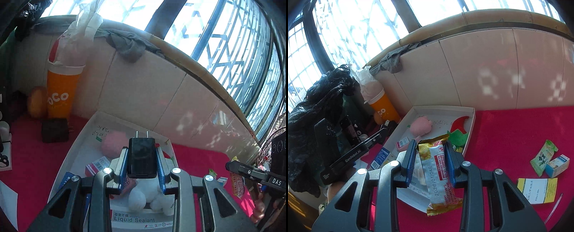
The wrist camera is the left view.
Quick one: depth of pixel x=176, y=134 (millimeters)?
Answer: Around 408 millimeters.
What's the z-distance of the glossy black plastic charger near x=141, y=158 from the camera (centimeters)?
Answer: Maybe 10.9 centimeters.
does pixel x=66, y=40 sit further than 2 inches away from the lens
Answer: yes
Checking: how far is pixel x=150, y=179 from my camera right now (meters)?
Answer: Roughly 0.193 meters from the viewpoint.
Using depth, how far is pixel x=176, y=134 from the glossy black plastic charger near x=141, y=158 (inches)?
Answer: Estimated: 12.9 inches.
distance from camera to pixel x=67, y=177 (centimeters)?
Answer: It's 11.8 centimeters away.
